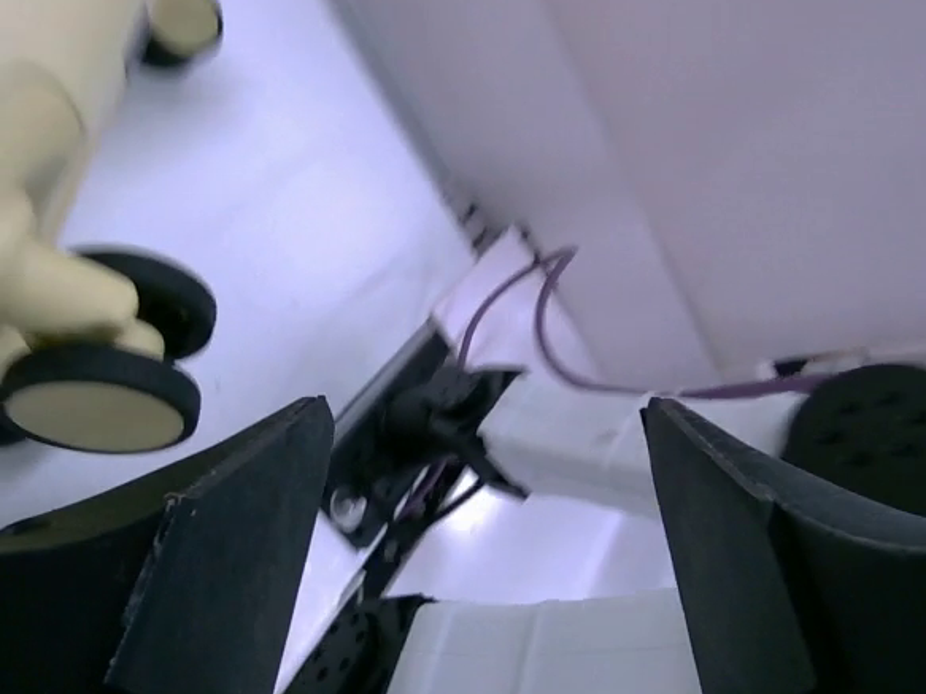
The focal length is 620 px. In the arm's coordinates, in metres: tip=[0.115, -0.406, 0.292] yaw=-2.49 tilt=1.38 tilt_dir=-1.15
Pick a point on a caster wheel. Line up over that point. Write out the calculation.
Caster wheel: at (104, 402)
Going straight down, the gripper lands at: (68, 507)
Error right in the image ≈ -0.049 m (measured parallel to the ground, though from here the point appears right of the landing spot)
Error up in the image ≈ 0.012 m
Image right, in the arm's axes = (cos(yaw), sin(yaw)) = (cos(-2.49), sin(-2.49)) = (-0.795, -0.606)
Image up, in the arm's axes = (-sin(yaw), cos(yaw)) = (0.606, -0.795)
Move = error right × image right + error up × image up = -0.049 × (-0.795, -0.606) + 0.012 × (0.606, -0.795) = (0.046, 0.020) m
Goal = tip + move = (0.115, -0.406) + (0.046, 0.020) = (0.161, -0.386) m
Distance to move = √(0.046² + 0.020²) = 0.050 m
Lined up to begin with (within 0.02 m)? 0.050 ≥ 0.02, so no
